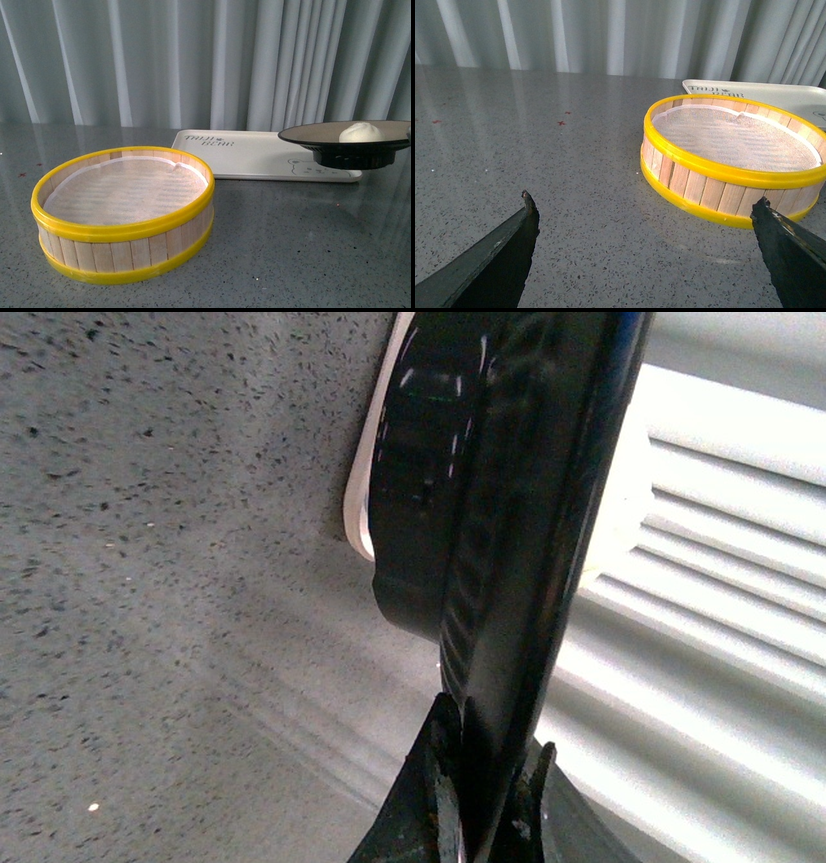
Input: Would the hand remain short of the round wooden steamer basket located at [723, 186] following a 20 cm forward move along its axis?
1. No
2. Yes
Output: 1
Input: Relative to my gripper, is the round wooden steamer basket located at [723, 186] on the left or the right?
1. left
2. right
Output: 2
